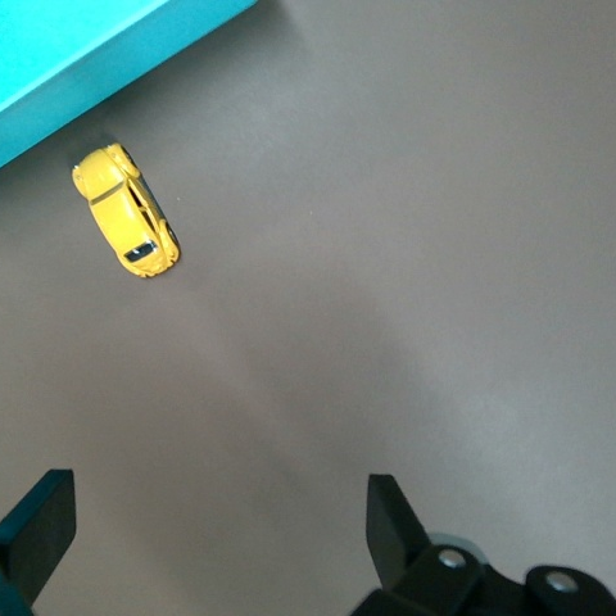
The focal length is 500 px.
[request] What's the span of the car at (126, 223) along its longest direction in mm? No need to be exact.
[reply] 104
[request] Is the car at (126, 223)'s width under 20 millimetres? (yes/no)
[reply] No.
[request] Guess how far the car at (126, 223) is from the lens. I need it in mm. No need to be exact.
[reply] 373
